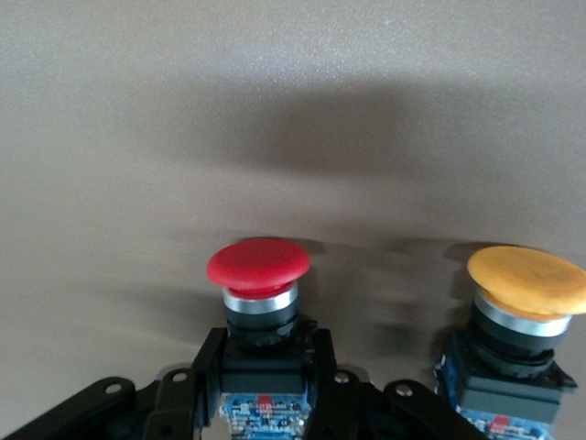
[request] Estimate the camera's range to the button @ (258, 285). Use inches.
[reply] 4.8 in.
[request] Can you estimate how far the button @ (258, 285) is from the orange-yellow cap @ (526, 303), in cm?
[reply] 8.9 cm.
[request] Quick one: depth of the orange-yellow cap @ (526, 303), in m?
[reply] 0.115 m.
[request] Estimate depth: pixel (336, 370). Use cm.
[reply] 12.0 cm.
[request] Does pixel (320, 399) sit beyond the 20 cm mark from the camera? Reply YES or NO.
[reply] NO.
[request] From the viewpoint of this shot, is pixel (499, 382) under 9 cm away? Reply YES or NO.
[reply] NO.
